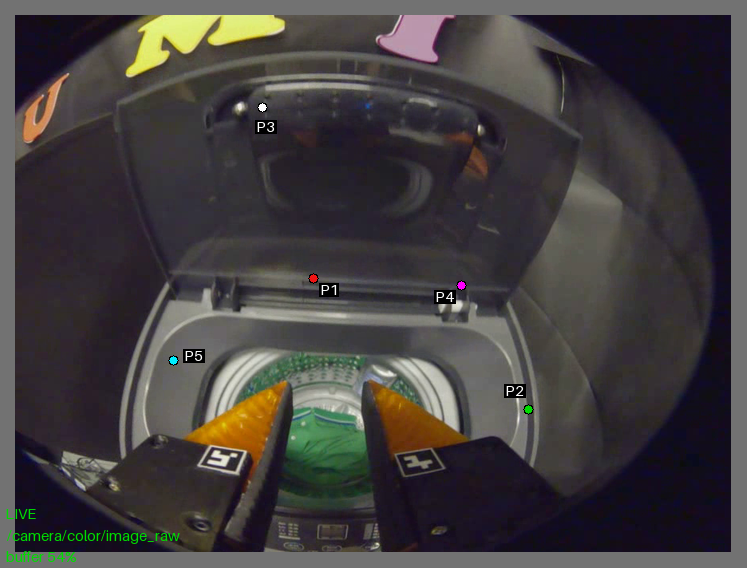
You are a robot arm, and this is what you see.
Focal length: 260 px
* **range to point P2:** 7 inches.
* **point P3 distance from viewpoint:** 4 inches.
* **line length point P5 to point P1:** 7 inches.
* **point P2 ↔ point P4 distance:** 6 inches.
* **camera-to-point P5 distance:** 7 inches.
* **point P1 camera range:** 9 inches.
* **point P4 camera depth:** 9 inches.
